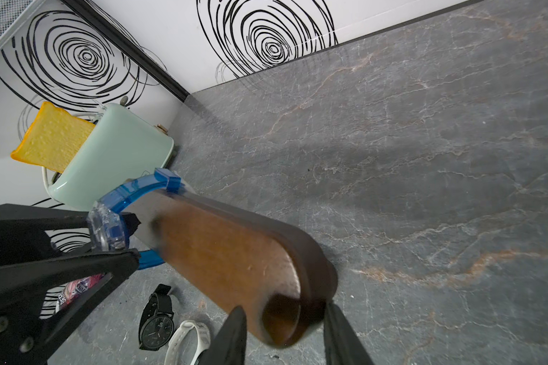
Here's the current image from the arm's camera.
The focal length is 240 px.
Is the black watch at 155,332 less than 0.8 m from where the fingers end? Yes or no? Yes.
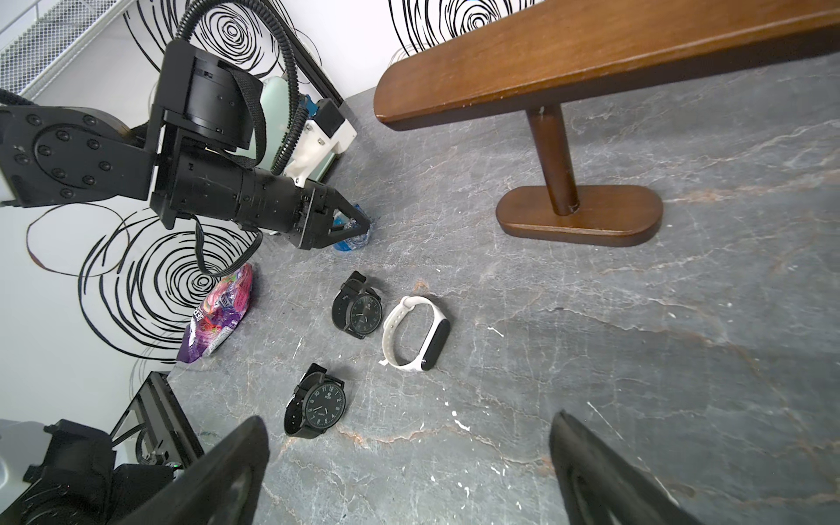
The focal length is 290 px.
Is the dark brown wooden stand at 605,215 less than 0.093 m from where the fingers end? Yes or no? No.
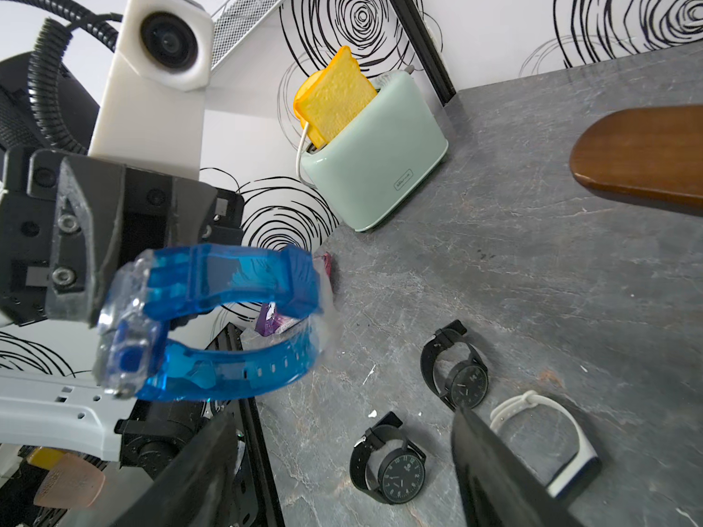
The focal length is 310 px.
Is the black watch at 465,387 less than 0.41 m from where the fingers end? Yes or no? Yes.
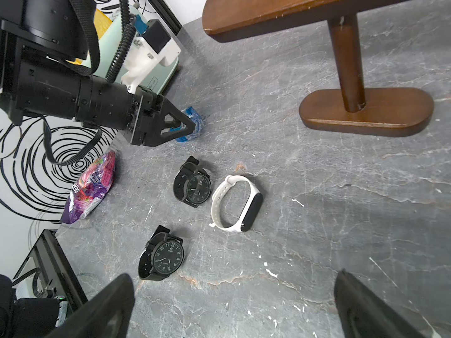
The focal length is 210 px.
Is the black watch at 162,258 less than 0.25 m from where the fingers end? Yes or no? Yes.
